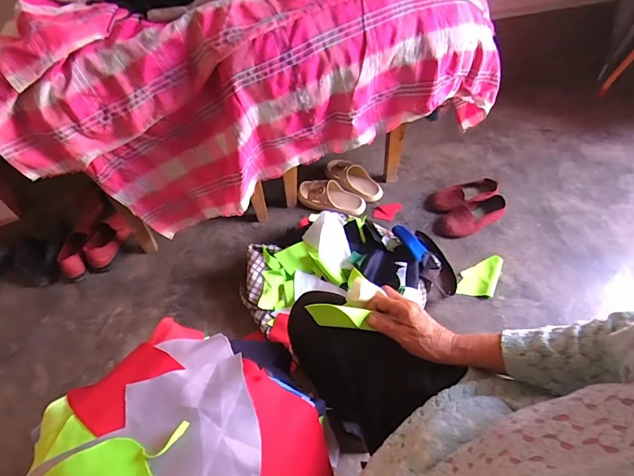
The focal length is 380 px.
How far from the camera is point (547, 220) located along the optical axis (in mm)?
1173

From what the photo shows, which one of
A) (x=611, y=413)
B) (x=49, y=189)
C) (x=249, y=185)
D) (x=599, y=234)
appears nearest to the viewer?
(x=611, y=413)

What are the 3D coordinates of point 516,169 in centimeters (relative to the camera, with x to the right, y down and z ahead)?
(68.8, -23.7, 131.6)

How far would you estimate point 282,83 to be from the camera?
76.9 cm

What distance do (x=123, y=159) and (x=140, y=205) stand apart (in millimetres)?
138

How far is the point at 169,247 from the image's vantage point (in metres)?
1.13

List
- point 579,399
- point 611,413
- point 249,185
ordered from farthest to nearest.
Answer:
point 249,185 > point 579,399 > point 611,413

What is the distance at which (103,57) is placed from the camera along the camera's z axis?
2.423 ft

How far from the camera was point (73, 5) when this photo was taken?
0.77 metres

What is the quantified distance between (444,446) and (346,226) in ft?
2.30

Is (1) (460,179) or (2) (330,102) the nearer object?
(2) (330,102)

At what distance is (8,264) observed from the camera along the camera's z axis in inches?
43.74

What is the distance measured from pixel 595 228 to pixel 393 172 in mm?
623

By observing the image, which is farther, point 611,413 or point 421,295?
point 421,295

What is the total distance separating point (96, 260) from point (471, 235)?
1.08m

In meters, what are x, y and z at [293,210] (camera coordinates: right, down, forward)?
(-0.075, -0.088, 1.222)

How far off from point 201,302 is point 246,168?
43.2 cm

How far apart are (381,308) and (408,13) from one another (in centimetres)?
61.3

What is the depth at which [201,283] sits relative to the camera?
1.11 meters

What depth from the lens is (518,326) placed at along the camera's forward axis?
97.0 cm

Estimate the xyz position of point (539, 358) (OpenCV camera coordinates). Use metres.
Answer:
(0.249, 0.135, 0.428)

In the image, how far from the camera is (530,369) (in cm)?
43.6

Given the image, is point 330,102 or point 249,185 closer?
point 330,102
